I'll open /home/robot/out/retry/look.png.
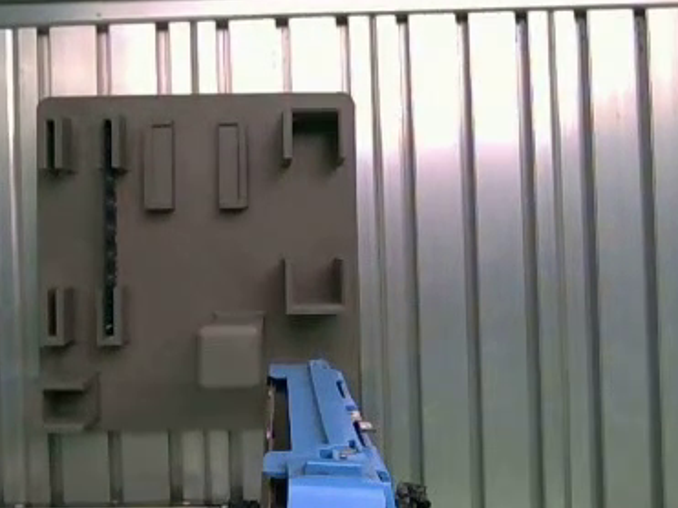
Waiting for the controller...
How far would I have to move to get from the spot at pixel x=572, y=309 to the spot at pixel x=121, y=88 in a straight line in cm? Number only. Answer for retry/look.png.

33.0

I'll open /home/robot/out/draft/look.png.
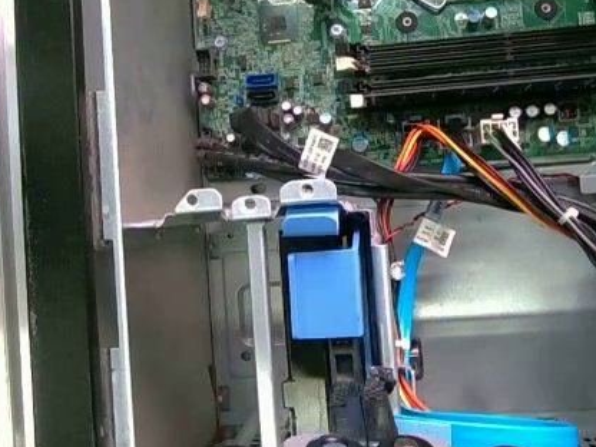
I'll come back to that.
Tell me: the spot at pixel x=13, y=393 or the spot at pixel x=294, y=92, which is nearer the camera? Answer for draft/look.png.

spot at pixel x=294, y=92

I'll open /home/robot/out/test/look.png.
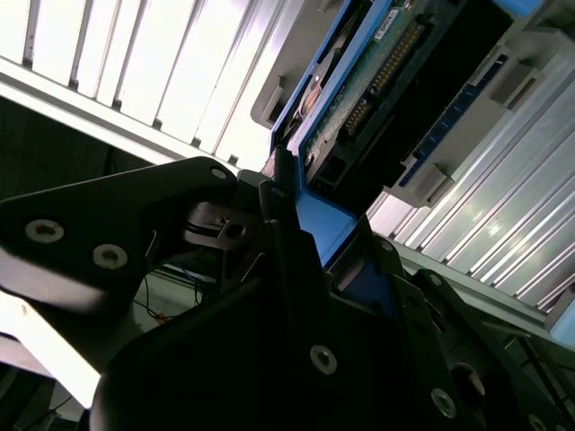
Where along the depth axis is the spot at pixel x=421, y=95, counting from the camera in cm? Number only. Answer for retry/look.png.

47.8

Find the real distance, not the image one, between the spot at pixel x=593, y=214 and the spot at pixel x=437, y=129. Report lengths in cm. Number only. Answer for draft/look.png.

8.0

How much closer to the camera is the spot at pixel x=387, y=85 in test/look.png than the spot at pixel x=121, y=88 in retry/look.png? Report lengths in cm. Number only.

34.4

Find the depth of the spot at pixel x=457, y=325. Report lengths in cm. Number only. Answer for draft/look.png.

32.2

